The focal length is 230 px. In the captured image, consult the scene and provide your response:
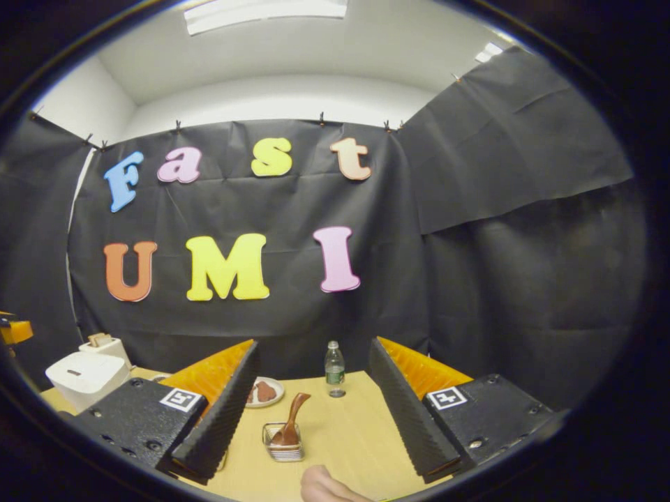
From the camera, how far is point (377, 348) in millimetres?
126

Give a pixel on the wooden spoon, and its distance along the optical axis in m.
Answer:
(290, 420), 0.331 m

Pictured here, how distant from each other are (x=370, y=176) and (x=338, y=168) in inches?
6.74

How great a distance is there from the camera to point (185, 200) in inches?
32.36

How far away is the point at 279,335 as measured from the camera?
83.9cm

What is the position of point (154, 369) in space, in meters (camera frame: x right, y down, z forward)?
(-0.785, 0.603, 0.617)

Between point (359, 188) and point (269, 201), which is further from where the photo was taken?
point (359, 188)

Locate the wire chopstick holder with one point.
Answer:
[284, 450]

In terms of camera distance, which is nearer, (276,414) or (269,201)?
(276,414)

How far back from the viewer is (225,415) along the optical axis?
6.0cm

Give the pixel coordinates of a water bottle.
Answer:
(334, 368)

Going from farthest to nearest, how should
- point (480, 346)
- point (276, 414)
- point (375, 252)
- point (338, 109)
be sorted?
point (338, 109), point (375, 252), point (480, 346), point (276, 414)

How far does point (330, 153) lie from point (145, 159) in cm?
98.9

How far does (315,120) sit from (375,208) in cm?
66.7

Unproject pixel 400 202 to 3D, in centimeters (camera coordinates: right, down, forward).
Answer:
(33.0, -27.4, 107.3)

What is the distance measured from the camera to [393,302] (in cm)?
99.4

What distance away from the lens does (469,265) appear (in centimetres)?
78.9

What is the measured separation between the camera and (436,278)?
968 millimetres

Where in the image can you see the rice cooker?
(86, 376)

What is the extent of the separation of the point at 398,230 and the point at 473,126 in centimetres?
67.5

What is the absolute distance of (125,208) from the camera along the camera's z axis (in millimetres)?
699
